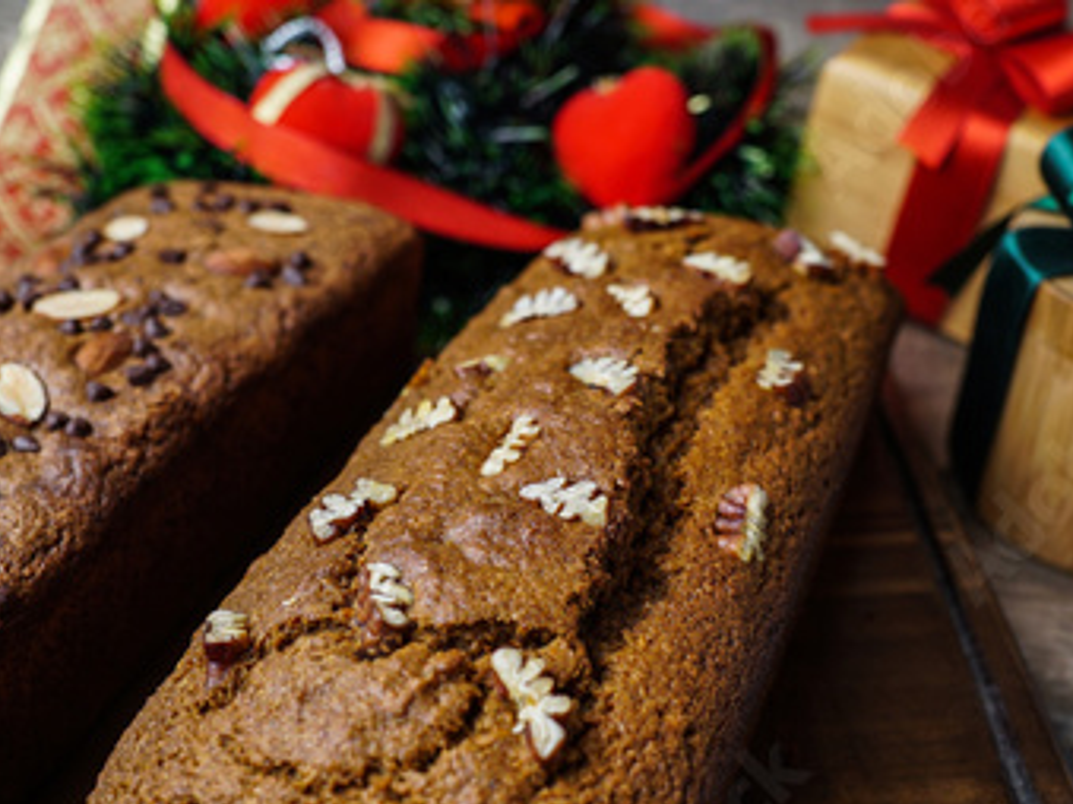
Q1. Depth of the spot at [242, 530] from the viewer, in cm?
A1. 42.8 cm

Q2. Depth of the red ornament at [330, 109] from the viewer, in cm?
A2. 48.0 cm

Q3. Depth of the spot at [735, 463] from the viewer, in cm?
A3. 37.6 cm

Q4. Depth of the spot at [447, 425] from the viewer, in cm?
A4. 37.5 cm

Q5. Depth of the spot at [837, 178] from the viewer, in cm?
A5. 52.5 cm

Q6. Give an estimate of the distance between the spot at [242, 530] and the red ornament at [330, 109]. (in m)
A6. 0.127 m

